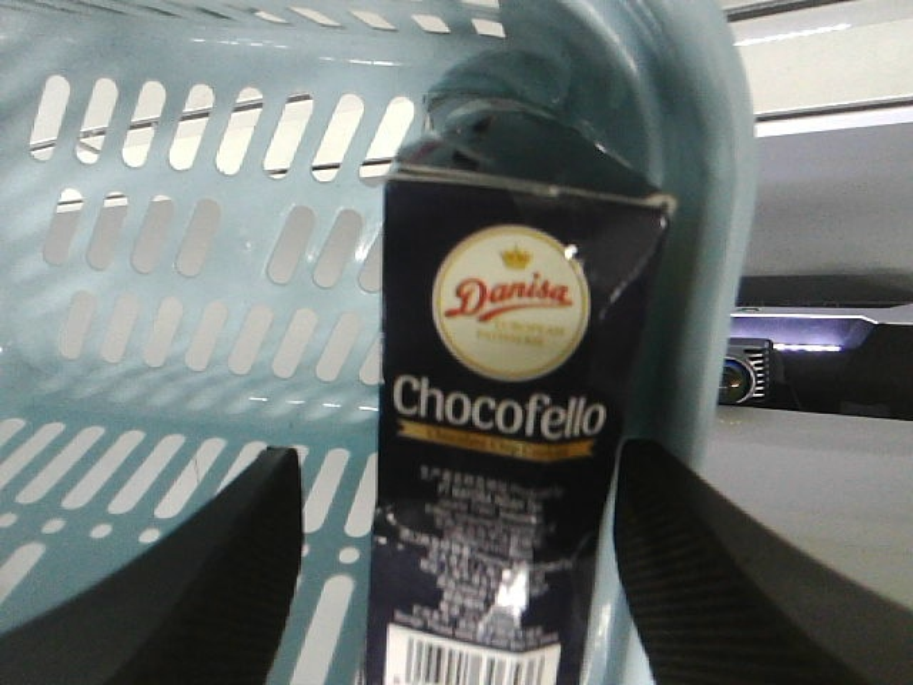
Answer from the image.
Q1. Suppose you drive the end effector forward by 10 cm. Would you still come up short of the basket?
(a) No
(b) Yes
A1. b

Q2. How far laterally do the gripper fingers have to travel to be aligned with the basket?
(a) left: 9 cm
(b) right: 9 cm
A2. a

Q3. Per the end effector's camera, does it need to go up or down to point at the basket?
(a) down
(b) up
A3. b

